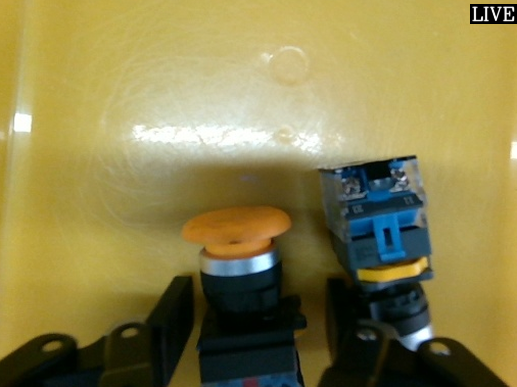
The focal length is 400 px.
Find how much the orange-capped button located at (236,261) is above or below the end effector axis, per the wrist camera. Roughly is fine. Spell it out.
three centimetres up

